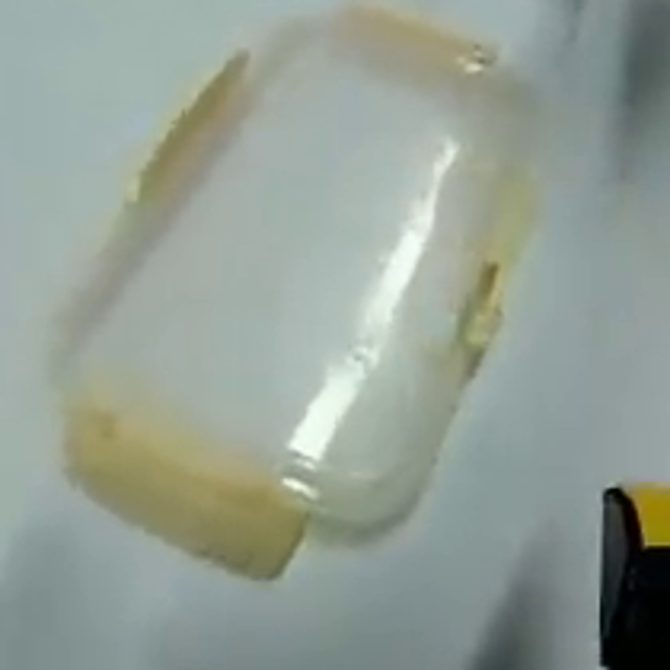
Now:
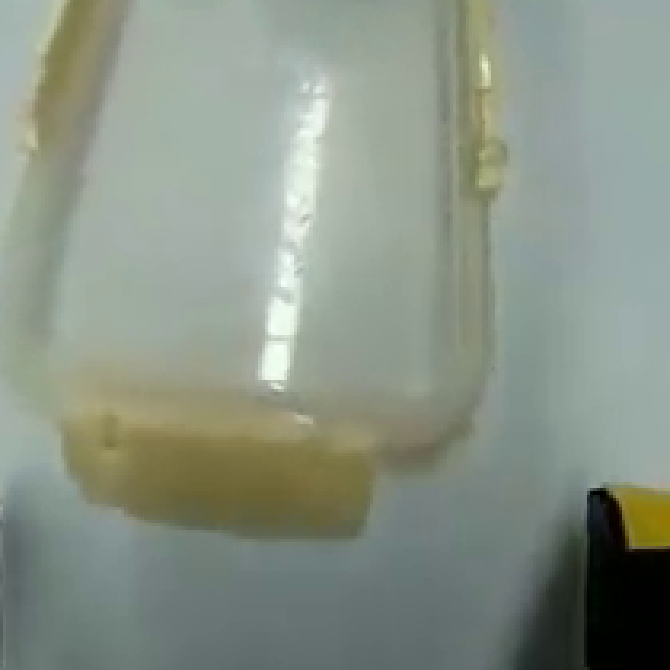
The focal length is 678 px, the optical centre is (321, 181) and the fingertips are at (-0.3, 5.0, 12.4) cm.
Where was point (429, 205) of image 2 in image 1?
[425, 343]
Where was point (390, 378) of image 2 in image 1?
[342, 459]
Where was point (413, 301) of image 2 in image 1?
[383, 407]
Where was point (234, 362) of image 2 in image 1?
[228, 410]
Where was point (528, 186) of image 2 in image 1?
[512, 354]
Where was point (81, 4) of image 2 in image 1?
[211, 100]
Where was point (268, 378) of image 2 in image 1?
[247, 429]
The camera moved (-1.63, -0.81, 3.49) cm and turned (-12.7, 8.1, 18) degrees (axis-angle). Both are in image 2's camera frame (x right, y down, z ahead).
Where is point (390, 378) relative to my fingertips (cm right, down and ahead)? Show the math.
Same point in image 1: (342, 459)
Lens distortion: too large to triangulate
Depth by eye ≈ 14.1 cm
Right of the camera = (x − centre x) × depth / focal length = (390 − 321) × 14.1 / 678 = 1.4 cm
Down from the camera = (y − centre y) × depth / focal length = (378 − 181) × 14.1 / 678 = 4.1 cm
Offset = (right, down, depth) − fingertips = (1.4, 4.1, 14.1) − (-0.3, 5.0, 12.4) = (1.7, -0.9, 1.7) cm
Would the fingertips close on that exact spot? no
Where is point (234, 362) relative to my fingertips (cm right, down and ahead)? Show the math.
Same point in image 1: (228, 410)
Lens distortion: too large to triangulate
Depth by eye ≈ 14.2 cm
Right of the camera = (x − centre x) × depth / focal length = (234 − 321) × 14.2 / 678 = -1.8 cm
Down from the camera = (y − centre y) × depth / focal length = (362 − 181) × 14.2 / 678 = 3.8 cm
Offset = (right, down, depth) − fingertips = (-1.8, 3.8, 14.2) − (-0.3, 5.0, 12.4) = (-1.5, -1.2, 1.8) cm
Would the fingertips close on that exact spot? no
